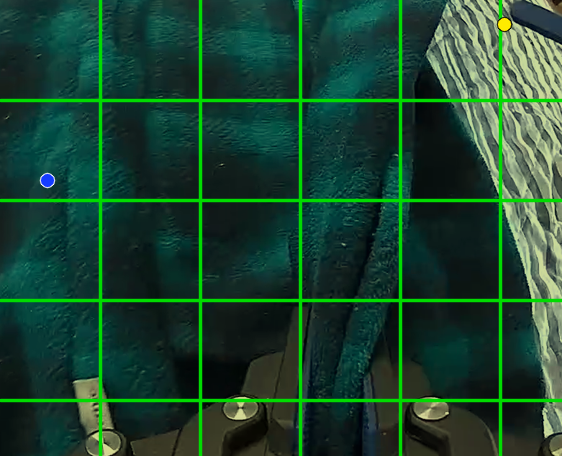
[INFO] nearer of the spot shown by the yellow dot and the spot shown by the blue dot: The spot shown by the blue dot.
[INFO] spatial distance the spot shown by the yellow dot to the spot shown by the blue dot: 407 millimeters.
